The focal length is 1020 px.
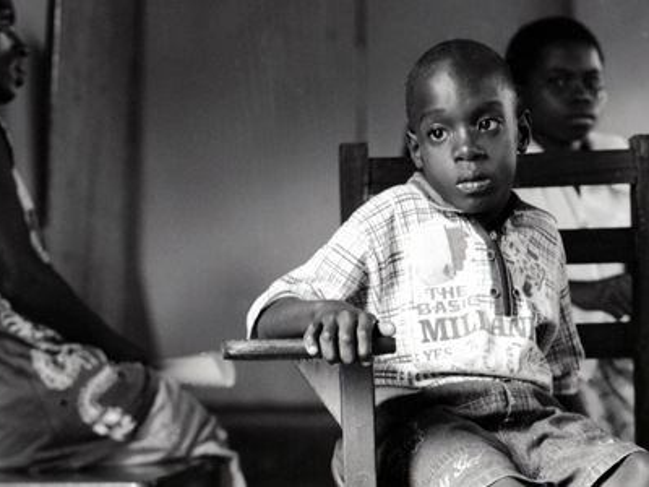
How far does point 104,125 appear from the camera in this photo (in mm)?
2239

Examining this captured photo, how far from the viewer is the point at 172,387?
2.07m

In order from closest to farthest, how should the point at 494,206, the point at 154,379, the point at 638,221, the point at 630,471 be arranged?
the point at 630,471 → the point at 494,206 → the point at 638,221 → the point at 154,379

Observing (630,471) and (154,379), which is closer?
(630,471)

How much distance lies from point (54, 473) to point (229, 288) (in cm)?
57

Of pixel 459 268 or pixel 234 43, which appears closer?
pixel 459 268

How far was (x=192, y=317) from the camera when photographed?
222 cm

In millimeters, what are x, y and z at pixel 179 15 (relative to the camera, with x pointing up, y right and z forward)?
(504, -321, 2250)

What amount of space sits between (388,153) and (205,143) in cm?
40

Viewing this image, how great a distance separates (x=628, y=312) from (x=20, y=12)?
1.42 meters

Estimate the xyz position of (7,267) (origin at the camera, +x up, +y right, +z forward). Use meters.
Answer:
(-0.05, -0.61, 1.96)

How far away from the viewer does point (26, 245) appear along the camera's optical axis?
200 centimetres

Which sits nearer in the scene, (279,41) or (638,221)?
(638,221)

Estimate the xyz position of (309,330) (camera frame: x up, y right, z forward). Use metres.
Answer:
(-0.09, -0.02, 1.01)

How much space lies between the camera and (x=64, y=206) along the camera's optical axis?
2.20 m

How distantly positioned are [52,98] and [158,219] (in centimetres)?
35

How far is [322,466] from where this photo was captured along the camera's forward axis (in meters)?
2.24

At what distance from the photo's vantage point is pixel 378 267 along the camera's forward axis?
4.15 feet

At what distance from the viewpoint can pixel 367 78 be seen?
225 cm

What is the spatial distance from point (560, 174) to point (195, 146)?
920mm

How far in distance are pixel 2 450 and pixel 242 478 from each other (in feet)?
1.70

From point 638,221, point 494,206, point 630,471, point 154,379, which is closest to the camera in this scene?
point 630,471

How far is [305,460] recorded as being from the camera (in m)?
2.24
